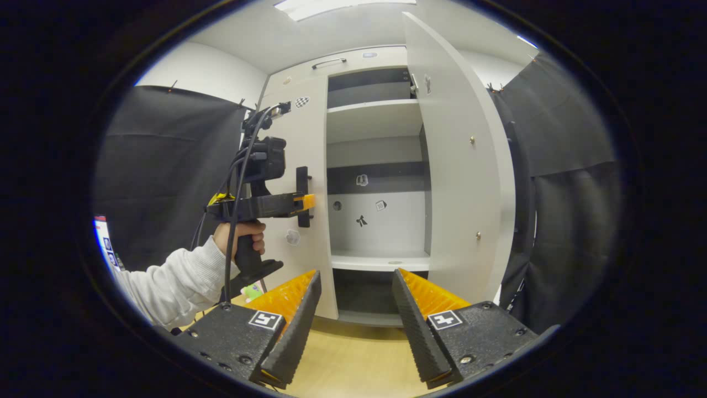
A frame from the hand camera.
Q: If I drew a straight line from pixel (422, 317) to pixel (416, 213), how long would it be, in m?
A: 0.49 meters.
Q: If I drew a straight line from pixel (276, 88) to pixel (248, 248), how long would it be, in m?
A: 0.48 meters.
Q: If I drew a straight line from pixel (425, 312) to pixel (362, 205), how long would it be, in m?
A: 0.50 meters.
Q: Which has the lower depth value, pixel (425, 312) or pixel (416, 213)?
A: Pixel (425, 312).
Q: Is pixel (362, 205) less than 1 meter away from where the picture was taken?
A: Yep.
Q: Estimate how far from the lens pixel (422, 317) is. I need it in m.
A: 0.07 meters.
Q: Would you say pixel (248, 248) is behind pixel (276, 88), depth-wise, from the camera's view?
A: Nope.
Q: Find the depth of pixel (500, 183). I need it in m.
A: 0.08 meters.
